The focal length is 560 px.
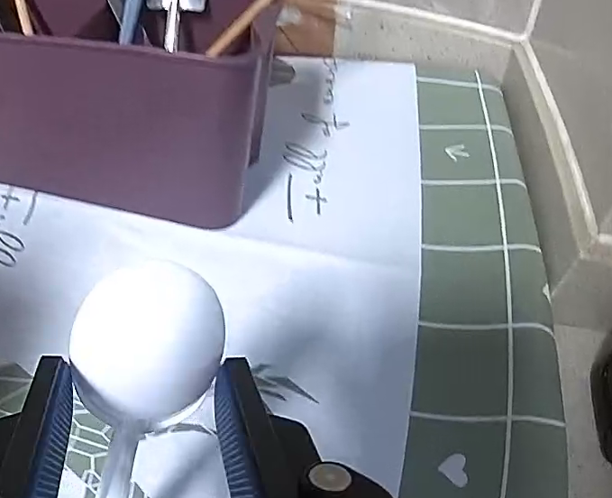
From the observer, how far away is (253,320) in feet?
0.880

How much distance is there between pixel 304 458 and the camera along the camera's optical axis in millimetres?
91

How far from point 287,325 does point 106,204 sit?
0.399 ft

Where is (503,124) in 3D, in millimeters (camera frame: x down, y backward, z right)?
(-81, -359, 140)

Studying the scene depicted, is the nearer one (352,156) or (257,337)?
(257,337)

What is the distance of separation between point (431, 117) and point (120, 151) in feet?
0.702

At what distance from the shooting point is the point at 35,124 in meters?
0.256

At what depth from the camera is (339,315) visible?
0.278 m

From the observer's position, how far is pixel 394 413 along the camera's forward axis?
24.8 cm

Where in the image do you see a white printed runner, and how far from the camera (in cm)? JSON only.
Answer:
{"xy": [234, 266], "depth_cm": 28.6}

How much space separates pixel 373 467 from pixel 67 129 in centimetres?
21.9

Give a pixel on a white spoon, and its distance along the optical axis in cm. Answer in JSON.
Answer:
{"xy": [147, 330], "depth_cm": 11.1}

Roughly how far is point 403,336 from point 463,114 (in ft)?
0.575

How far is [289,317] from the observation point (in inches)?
10.75

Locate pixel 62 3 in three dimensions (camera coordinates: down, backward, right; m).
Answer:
(-0.145, -0.277, -0.134)

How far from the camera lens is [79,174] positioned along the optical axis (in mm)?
279

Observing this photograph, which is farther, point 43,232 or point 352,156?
point 352,156

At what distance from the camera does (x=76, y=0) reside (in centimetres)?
27.6

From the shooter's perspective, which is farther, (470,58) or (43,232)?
(470,58)
